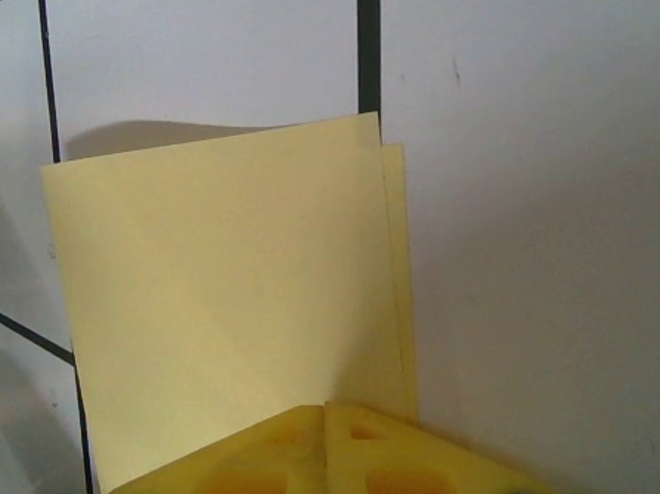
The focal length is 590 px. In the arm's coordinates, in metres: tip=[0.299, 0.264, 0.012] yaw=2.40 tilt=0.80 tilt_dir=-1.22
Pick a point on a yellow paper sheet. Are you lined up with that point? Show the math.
Yellow paper sheet: at (231, 285)
Where the gripper would land if lowered vertically: (335, 430)
Offset right in the image: about -0.020 m
Offset up in the image: about 0.021 m
Image right, in the arm's axes = (cos(yaw), sin(yaw)) = (cos(2.40), sin(2.40)) = (-0.737, 0.675)
Image up, in the arm's axes = (-sin(yaw), cos(yaw)) = (-0.675, -0.737)
Move = offset right * image right + offset up * image up = -0.020 * (-0.737, 0.675) + 0.021 * (-0.675, -0.737) = (0.001, -0.029) m
New position = tip + move = (0.299, 0.264) + (0.001, -0.029) = (0.300, 0.235) m
Length of the move = sqrt(0.001^2 + (-0.029)^2) = 0.029 m
Lined up (within 0.02 m)? 0.029 >= 0.02, so no
